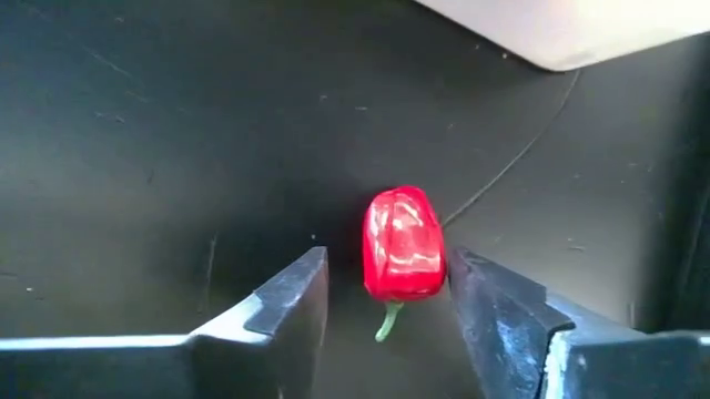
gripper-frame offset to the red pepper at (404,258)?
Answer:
right 0.3 centimetres, up 0.0 centimetres, forward 0.2 centimetres
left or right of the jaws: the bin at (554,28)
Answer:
right
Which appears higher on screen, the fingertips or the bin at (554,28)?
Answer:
the bin at (554,28)
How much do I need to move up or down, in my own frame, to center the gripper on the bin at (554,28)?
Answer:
up 6.7 centimetres
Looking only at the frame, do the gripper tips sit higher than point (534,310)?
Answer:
yes
